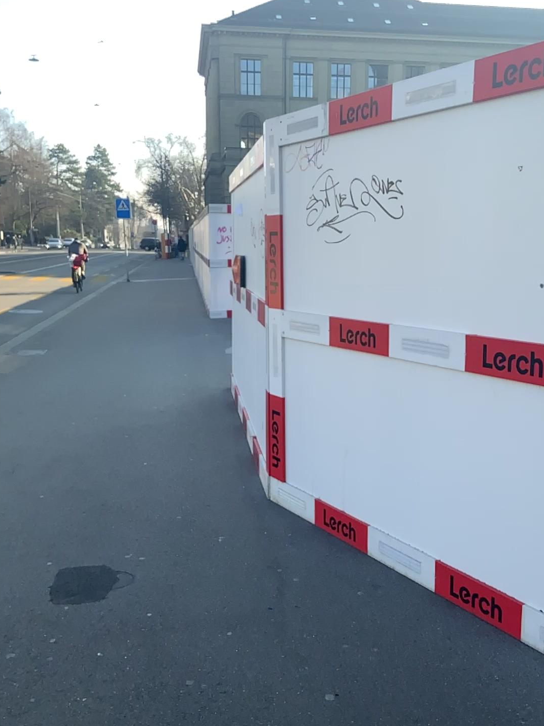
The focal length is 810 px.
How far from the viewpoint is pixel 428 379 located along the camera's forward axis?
3379mm

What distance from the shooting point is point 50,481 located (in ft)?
15.9

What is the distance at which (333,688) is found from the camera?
106 inches

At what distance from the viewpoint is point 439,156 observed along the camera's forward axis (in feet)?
10.4

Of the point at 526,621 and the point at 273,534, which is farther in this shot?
the point at 273,534

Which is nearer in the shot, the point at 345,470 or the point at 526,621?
the point at 526,621

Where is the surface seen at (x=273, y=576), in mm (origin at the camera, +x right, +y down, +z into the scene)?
(6, 967, 3650)

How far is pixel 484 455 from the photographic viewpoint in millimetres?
3116

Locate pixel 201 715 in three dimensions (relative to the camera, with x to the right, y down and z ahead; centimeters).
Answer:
(-23, 113, 255)

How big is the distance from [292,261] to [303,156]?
537mm

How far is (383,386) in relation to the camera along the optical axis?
3659 mm

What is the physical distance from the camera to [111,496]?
461 cm

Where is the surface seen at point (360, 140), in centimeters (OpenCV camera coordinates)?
(40, -100, 369)

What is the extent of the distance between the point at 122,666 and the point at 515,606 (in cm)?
147

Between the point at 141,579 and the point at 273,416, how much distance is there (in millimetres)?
1319

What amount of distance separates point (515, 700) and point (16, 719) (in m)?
1.60

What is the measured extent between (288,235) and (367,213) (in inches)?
26.8

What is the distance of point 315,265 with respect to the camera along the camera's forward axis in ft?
13.4

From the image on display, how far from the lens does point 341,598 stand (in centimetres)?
340

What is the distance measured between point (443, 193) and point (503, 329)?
1.99ft
